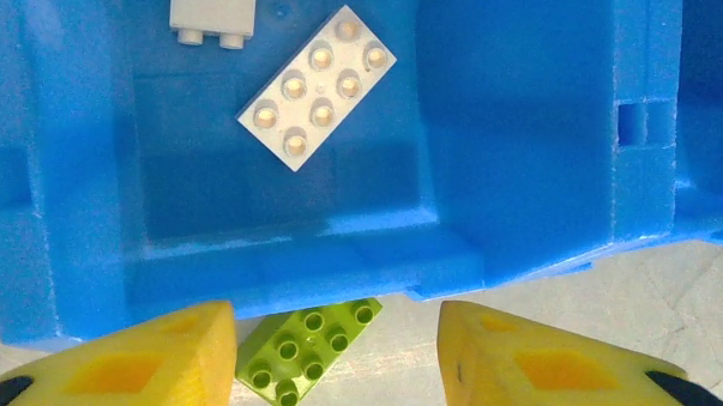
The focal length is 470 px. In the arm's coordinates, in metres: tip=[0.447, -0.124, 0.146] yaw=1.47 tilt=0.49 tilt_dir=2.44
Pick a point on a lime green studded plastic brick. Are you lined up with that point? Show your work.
Lime green studded plastic brick: pixel (295, 345)
Going straight down, the gripper lands at: (255, 214)
Error right in the image: about 0.013 m
Error up in the image: about -0.054 m
Image right, in the arm's axes = (cos(yaw), sin(yaw)) = (cos(1.47), sin(1.47)) = (0.101, 0.995)
Image up, in the arm's axes = (-sin(yaw), cos(yaw)) = (-0.995, 0.101)
Move = error right * image right + error up * image up = 0.013 * (0.101, 0.995) + (-0.054) * (-0.995, 0.101) = (0.055, 0.007) m
Goal = tip + move = (0.447, -0.124) + (0.055, 0.007) = (0.502, -0.117) m
Distance to move = sqrt(0.055^2 + 0.007^2) = 0.055 m
Lined up (within 0.02 m)? 0.055 >= 0.02, so no
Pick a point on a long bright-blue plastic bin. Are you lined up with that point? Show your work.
Long bright-blue plastic bin: pixel (511, 153)
Going straight down, the gripper lands at: (255, 214)
Error right in the image: about 0.078 m
Error up in the image: about 0.029 m
Image right, in the arm's axes = (cos(yaw), sin(yaw)) = (cos(1.47), sin(1.47)) = (0.101, 0.995)
Image up, in the arm's axes = (-sin(yaw), cos(yaw)) = (-0.995, 0.101)
Move = error right * image right + error up * image up = 0.078 * (0.101, 0.995) + 0.029 * (-0.995, 0.101) = (-0.021, 0.081) m
Goal = tip + move = (0.447, -0.124) + (-0.021, 0.081) = (0.426, -0.043) m
Distance to move = sqrt((-0.021)^2 + 0.081^2) = 0.084 m
Lined up (within 0.02 m)? 0.084 >= 0.02, so no
